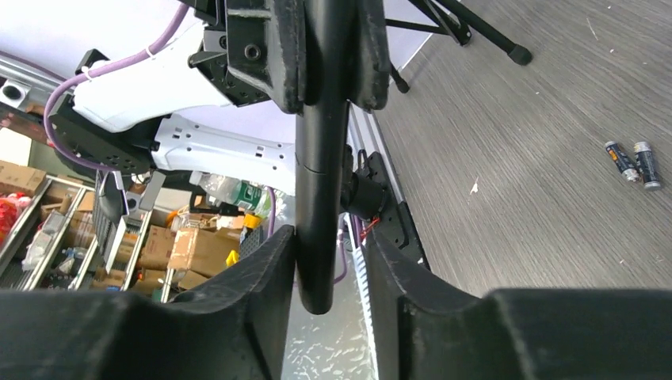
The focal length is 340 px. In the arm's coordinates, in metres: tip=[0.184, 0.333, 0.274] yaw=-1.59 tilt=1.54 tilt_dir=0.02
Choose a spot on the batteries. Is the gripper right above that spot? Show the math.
Batteries: pixel (647, 165)
Spot straight below the gripper: (588, 329)
Error right in the picture: about 0.093 m
Error up in the picture: about 0.106 m
Picture right, in the arm's axes = (cos(yaw), sin(yaw)) = (cos(-1.59), sin(-1.59)) = (-0.019, -1.000)
Picture up, in the arm's axes = (-sin(yaw), cos(yaw)) = (1.000, -0.019)
Move = error right * picture right + error up * picture up = 0.093 * (-0.019, -1.000) + 0.106 * (1.000, -0.019) = (0.104, -0.095) m
Target = tip + move = (0.184, 0.333) + (0.104, -0.095) = (0.288, 0.238) m
Length of the move = sqrt(0.104^2 + (-0.095)^2) = 0.141 m
Lined up (within 0.02 m)? 0.141 >= 0.02, so no
